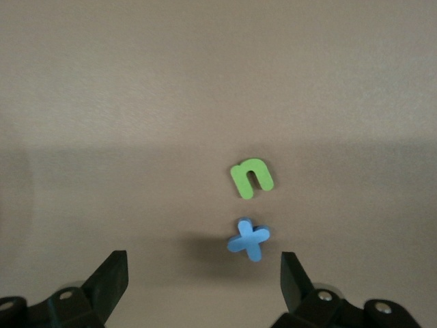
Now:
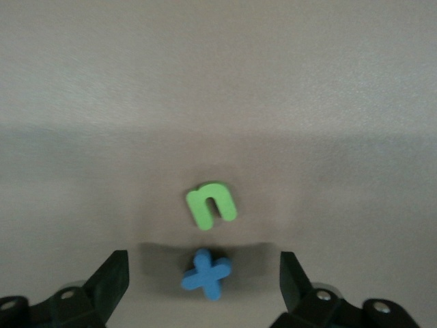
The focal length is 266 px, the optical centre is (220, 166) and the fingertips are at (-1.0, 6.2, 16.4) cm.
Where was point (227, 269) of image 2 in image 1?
[267, 234]
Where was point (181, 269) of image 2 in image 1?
[227, 234]
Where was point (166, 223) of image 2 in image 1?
[214, 195]
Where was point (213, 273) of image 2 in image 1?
[255, 237]
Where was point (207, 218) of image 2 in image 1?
[249, 188]
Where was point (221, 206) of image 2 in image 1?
[260, 177]
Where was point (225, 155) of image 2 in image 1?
[262, 135]
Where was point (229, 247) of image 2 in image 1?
[268, 214]
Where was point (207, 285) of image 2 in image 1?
[249, 247]
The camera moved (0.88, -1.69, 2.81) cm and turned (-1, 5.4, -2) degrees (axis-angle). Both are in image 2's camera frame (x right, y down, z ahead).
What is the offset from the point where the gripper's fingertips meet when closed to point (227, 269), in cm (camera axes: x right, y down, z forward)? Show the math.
Match in image 1: (267, 234)
Lens distortion: small
With the camera's turn undone = (267, 234) rotated by (1, -5.4, 2) degrees = (239, 229)
Parallax in y = 229 - 269 = -40 px
Pixels from centre = 229 - 166 = 63 px
Depth = (focal length · move down - pixels from centre · move ahead) / parallax = (266 · (-1.69) - 63 · 2.81) / (-40) = (-449.54 - 177.03) / (-40) = -626.57 / (-40) = 15.7 cm
Right of the camera = (x - centre x) · depth / focal length = (227 - 220) · 15.7 / 266 = 0.4 cm
Down from the camera = (y - centre y) · depth / focal length = (269 - 166) · 15.7 / 266 = 6.1 cm
From the fingertips = (right, down, depth) - fingertips = (0.4, 6.1, 15.7) - (-1.0, 6.2, 16.4) = (1.4, -0.1, -0.7) cm
Between the fingers? yes
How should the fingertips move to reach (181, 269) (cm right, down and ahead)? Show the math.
Match in image 1: (227, 234)
Lens distortion: small
With the camera's turn undone = (227, 234) rotated by (1, -5.4, 2) degrees = (200, 229)
Parallax in y = 229 - 269 = -40 px
Pixels from centre = 229 - 166 = 63 px
Depth = (focal length · move down - pixels from centre · move ahead) / parallax = (266 · (-1.69) - 63 · 2.81) / (-40) = (-449.54 - 177.03) / (-40) = -626.57 / (-40) = 15.7 cm
Right of the camera = (x - centre x) · depth / focal length = (181 - 220) · 15.7 / 266 = -2.3 cm
Down from the camera = (y - centre y) · depth / focal length = (269 - 166) · 15.7 / 266 = 6.1 cm
From the fingertips = (right, down, depth) - fingertips = (-2.3, 6.1, 15.7) - (-1.0, 6.2, 16.4) = (-1.3, -0.1, -0.7) cm
Between the fingers? yes
